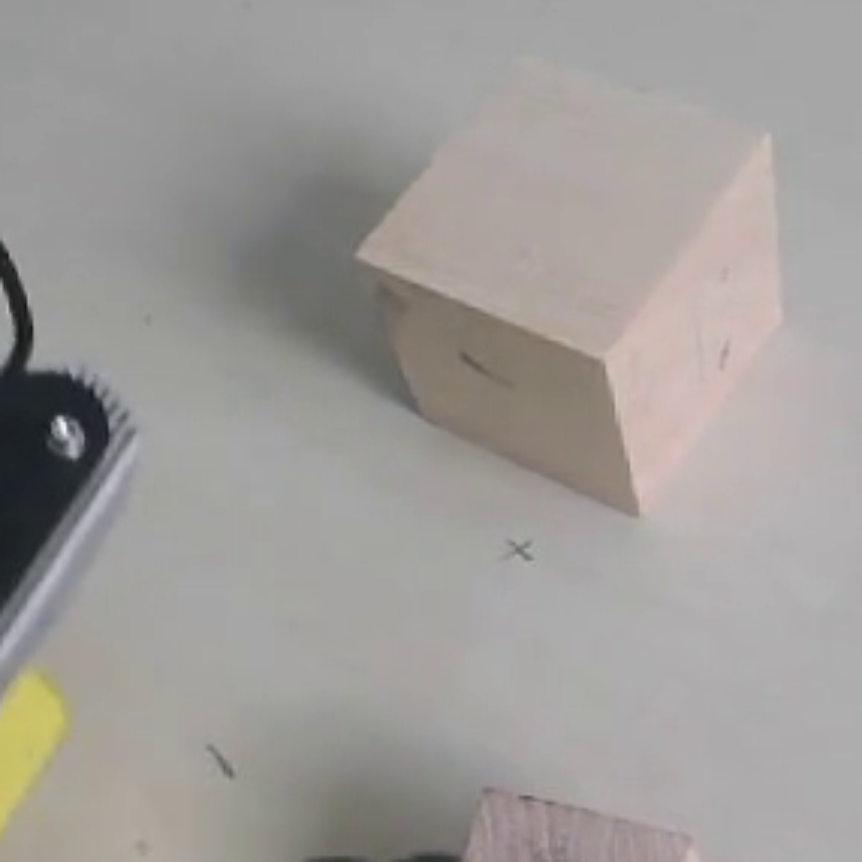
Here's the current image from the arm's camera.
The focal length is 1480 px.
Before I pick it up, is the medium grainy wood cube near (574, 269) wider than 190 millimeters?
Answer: no
